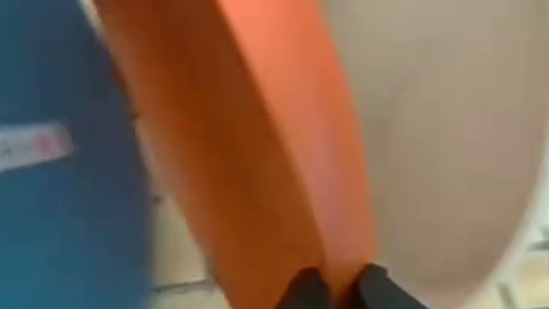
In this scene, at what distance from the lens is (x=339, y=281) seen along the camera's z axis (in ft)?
0.307

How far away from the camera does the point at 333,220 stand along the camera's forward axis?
3.55 inches

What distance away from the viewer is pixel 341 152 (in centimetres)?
8.9

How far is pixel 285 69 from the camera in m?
0.084

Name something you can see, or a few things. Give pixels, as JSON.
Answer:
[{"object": "off-white round plate", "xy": [447, 88]}, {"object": "smaller orange round plate", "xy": [233, 102]}]

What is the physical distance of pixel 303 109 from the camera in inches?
3.36

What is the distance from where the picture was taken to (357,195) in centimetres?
9.3

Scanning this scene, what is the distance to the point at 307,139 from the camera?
0.283 ft
